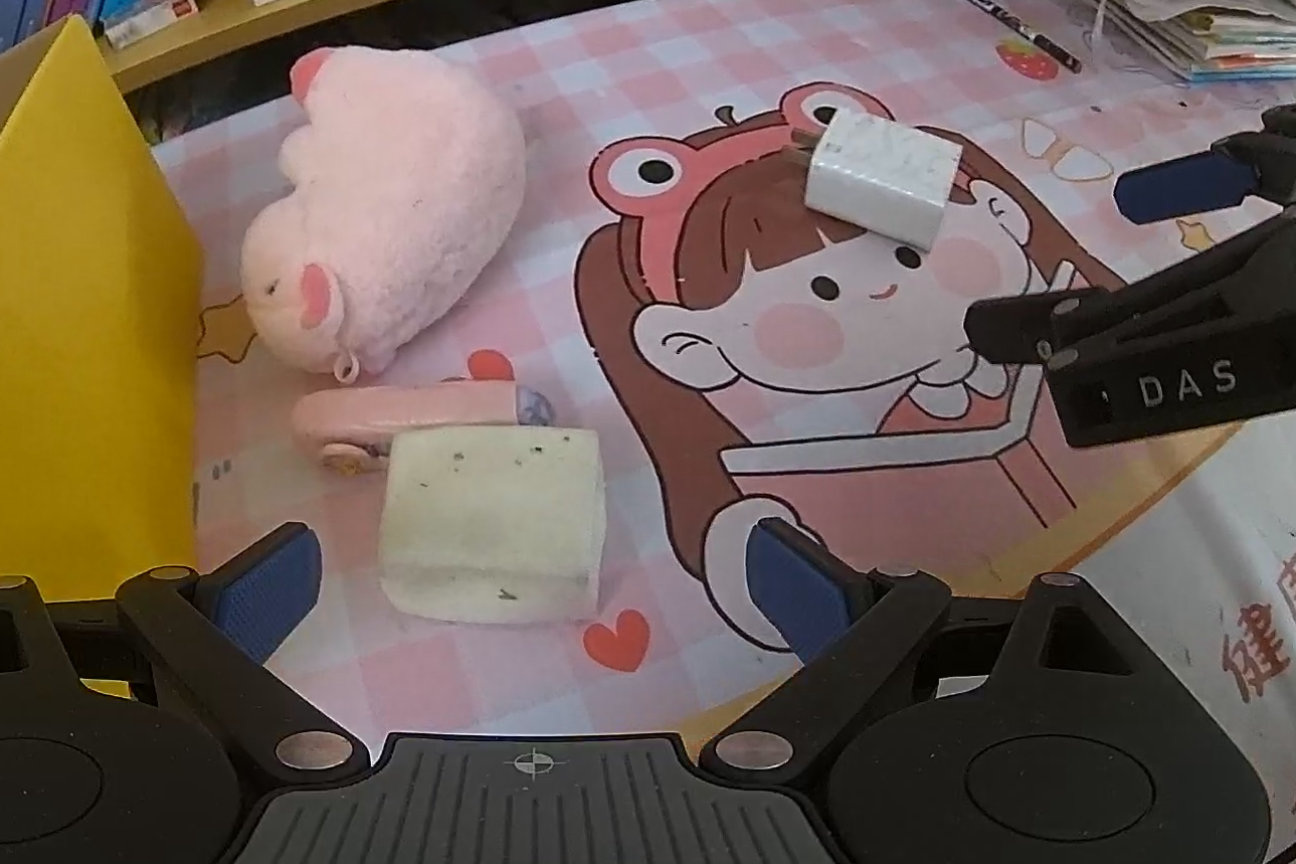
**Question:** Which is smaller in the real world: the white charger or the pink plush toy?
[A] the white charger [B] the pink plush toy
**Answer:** [A] the white charger

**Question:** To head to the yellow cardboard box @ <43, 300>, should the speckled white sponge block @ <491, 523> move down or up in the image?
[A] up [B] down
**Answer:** [A] up

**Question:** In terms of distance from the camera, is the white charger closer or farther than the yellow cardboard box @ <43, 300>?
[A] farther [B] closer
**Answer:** [A] farther

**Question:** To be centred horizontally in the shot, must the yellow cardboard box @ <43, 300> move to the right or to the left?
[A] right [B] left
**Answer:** [A] right

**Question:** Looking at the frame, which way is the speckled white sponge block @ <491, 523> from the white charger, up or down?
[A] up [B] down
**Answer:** [B] down

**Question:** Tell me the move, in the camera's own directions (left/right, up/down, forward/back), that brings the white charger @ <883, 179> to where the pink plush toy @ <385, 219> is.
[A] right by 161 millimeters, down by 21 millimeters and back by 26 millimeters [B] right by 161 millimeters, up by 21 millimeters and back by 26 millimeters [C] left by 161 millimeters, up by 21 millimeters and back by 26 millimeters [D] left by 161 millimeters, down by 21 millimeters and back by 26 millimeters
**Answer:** [D] left by 161 millimeters, down by 21 millimeters and back by 26 millimeters

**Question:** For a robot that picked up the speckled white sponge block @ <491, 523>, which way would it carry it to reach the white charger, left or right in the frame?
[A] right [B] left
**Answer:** [A] right

